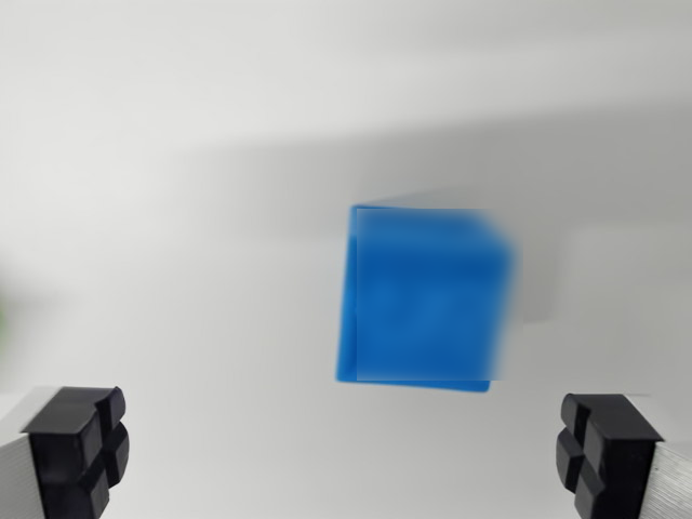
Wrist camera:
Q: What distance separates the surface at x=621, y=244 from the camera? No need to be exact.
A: 0.23 m
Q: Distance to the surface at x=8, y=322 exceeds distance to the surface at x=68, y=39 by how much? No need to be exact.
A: 0.03 m
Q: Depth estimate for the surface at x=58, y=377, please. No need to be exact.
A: 0.25 m
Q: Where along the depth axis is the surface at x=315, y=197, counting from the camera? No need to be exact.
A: 0.22 m
